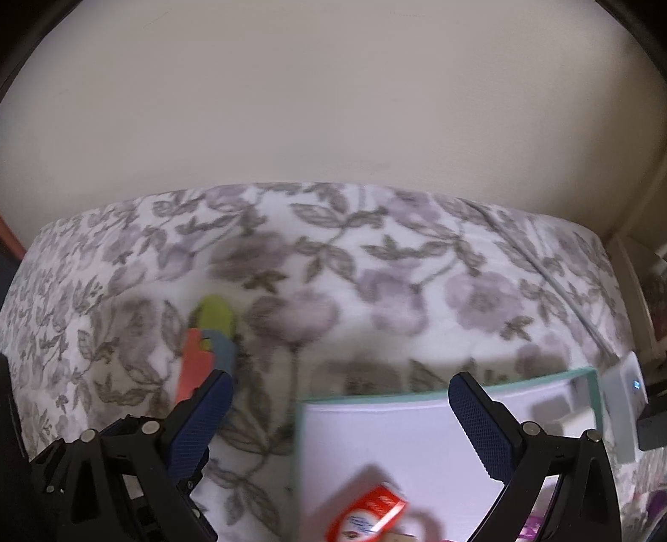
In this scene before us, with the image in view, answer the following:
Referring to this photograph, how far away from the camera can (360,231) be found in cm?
23.8

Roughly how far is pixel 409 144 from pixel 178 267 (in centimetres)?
26.9

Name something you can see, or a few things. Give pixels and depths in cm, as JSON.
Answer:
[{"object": "cream wall", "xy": [334, 103], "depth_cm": 22.7}, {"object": "partly cropped green-rimmed box", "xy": [418, 439], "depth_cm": 13.5}]

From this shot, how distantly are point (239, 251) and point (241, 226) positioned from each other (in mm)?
33

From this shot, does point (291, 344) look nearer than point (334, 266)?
Yes

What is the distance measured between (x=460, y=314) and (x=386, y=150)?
0.19 metres

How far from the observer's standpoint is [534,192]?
0.839 ft

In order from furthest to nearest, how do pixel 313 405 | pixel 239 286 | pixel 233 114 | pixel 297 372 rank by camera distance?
pixel 233 114, pixel 239 286, pixel 297 372, pixel 313 405

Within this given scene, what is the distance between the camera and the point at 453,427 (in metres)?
0.14

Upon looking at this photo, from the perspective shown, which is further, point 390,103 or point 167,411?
point 390,103

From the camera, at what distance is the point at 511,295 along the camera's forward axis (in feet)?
0.63

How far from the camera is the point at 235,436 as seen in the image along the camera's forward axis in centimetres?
14.3

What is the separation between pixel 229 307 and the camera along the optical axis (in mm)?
199

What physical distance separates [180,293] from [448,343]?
23.2 centimetres

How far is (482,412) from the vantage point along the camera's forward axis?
0.225 ft

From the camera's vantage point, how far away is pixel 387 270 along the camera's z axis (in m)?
0.21

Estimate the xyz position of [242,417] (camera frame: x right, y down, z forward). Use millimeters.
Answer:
(-63, 98, 151)

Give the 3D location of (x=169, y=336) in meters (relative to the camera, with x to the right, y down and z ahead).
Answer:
(-0.141, 0.052, 0.187)
